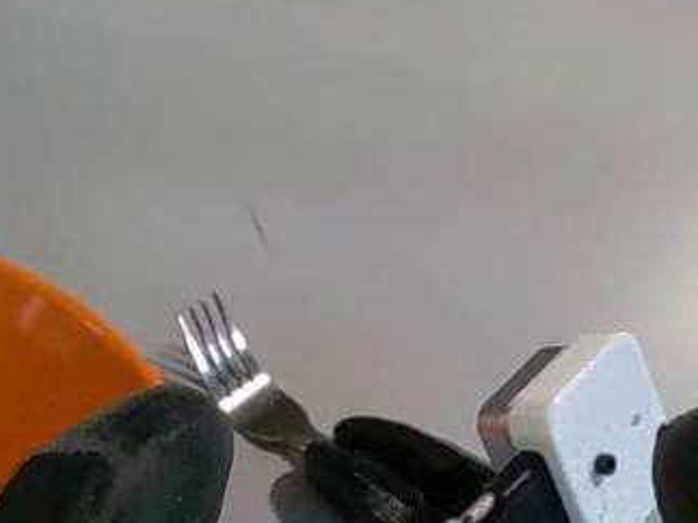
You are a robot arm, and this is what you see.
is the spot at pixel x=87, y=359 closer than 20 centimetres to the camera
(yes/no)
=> No.
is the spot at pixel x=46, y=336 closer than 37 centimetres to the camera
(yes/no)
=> Yes.
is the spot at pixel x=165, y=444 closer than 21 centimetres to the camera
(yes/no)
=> Yes.
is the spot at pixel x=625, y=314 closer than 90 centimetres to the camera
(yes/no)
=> Yes.
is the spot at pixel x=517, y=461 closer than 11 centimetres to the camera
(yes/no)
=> No.
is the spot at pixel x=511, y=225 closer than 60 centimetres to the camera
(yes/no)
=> Yes.
